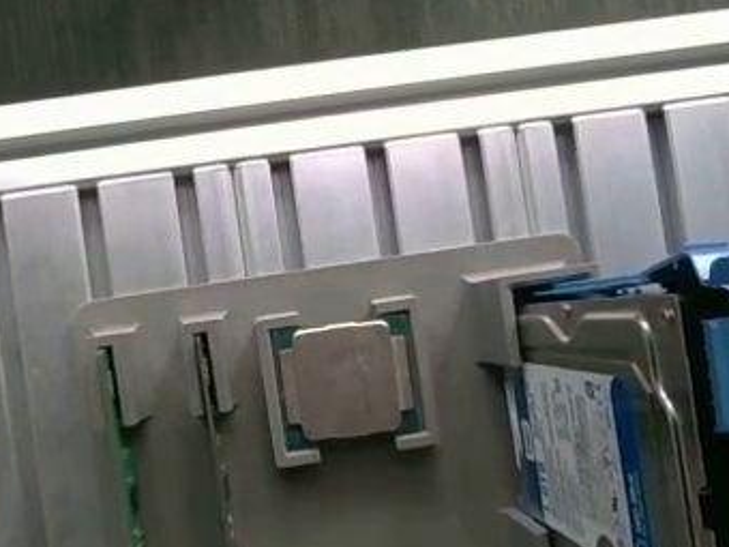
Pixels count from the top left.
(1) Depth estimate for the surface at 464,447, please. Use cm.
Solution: 34.4cm
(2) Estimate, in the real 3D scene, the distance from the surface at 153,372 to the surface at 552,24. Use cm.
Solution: 107.5cm
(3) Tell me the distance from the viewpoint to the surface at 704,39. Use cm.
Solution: 37.4cm
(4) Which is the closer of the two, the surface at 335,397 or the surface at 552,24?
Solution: the surface at 335,397
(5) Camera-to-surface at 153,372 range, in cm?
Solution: 33.1cm
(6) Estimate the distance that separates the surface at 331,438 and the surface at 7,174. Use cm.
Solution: 17.1cm
